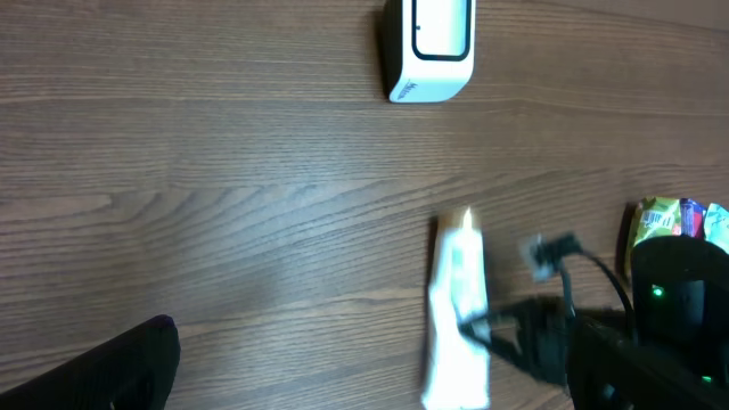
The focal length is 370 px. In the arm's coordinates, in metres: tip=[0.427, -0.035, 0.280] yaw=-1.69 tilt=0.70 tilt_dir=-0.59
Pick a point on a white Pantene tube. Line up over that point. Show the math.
White Pantene tube: pixel (457, 377)
Spot straight below the gripper: (260, 282)
Error right in the picture ~ 0.211 m
Error up in the picture ~ -0.103 m
Picture right, in the arm's axes = (cos(yaw), sin(yaw)) = (cos(-1.69), sin(-1.69)) = (-0.119, -0.993)
Picture up, in the arm's axes = (-sin(yaw), cos(yaw)) = (0.993, -0.119)
Move = error right * picture right + error up * picture up = 0.211 * (-0.119, -0.993) + (-0.103) * (0.993, -0.119) = (-0.127, -0.197) m
Goal = tip + move = (0.427, -0.035) + (-0.127, -0.197) = (0.300, -0.232) m
Length of the move = sqrt((-0.127)**2 + (-0.197)**2) = 0.234 m
Lined up before the move (within 0.02 m)? 0.234 >= 0.02, so no
